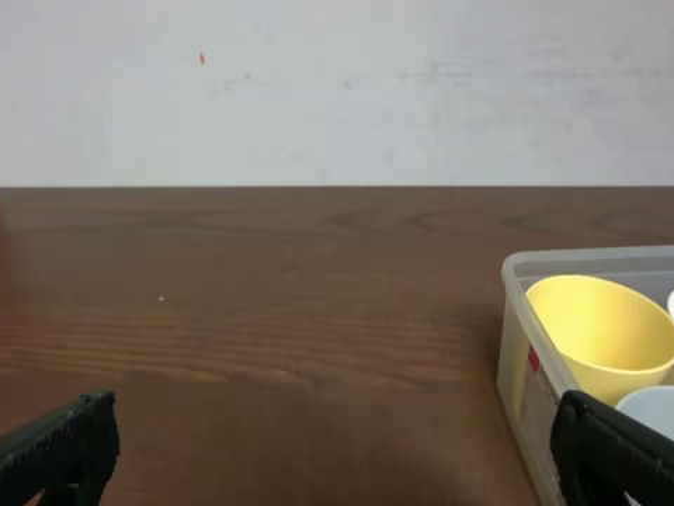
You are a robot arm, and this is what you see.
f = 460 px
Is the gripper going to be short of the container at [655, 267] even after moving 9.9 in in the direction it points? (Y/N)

N.

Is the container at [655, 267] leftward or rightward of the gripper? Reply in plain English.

That's right.

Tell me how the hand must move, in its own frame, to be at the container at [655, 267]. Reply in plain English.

Move 7.7 in to the right, 2.1 in down and 6.7 in forward.

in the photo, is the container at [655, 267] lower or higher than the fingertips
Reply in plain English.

The container at [655, 267] is higher in the photo.

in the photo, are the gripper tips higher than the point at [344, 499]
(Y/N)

Y.

